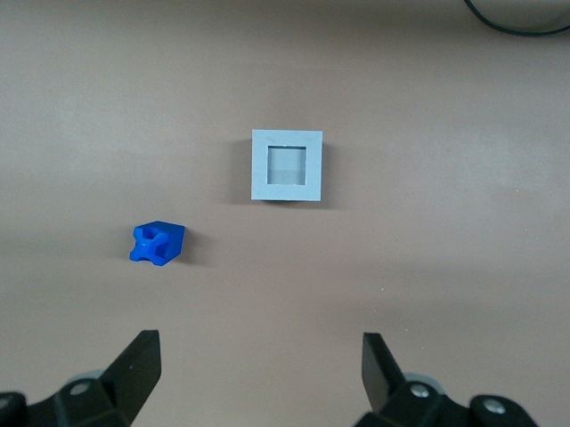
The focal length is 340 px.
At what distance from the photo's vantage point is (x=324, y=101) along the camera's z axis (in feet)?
1.700

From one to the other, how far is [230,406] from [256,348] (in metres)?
0.106

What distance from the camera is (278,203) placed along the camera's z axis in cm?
52.7

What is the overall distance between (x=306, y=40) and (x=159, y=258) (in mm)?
378

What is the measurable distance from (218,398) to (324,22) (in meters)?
0.608

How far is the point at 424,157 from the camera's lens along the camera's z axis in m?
0.531

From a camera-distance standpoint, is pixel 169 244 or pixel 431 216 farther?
pixel 431 216

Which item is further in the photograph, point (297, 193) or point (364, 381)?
point (297, 193)

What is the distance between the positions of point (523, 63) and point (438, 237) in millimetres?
299

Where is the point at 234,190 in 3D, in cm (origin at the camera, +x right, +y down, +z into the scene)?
(-8.3, -3.5, 52.3)

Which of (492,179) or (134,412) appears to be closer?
(134,412)

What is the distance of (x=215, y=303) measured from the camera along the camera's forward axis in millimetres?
536

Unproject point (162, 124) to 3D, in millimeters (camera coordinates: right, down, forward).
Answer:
(-189, -133, 511)

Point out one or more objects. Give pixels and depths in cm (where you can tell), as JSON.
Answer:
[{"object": "table", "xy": [444, 268], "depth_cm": 54.7}, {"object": "black cable", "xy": [514, 32]}]

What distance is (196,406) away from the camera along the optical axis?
549 mm

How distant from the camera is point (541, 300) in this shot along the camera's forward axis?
55.8 cm

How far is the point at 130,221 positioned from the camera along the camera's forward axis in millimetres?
520

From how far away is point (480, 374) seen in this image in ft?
1.852
